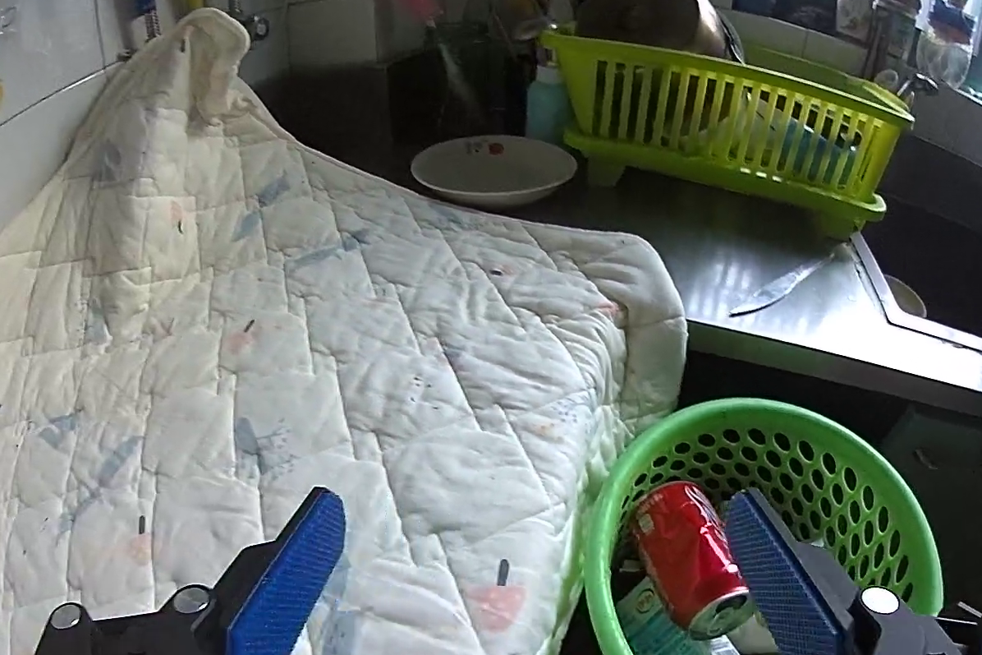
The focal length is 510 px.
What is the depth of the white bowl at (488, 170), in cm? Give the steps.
Real size ≈ 18.1 cm
Edge pixels: (411, 172), (574, 172)
Size in the image = 574 - 411 = 163 px
Distance from the camera = focal length * real size / size in the image = 510 * 18.1 / 163 = 56.6 cm
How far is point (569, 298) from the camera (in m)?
0.383
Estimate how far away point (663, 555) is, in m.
0.319
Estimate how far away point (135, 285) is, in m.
0.350
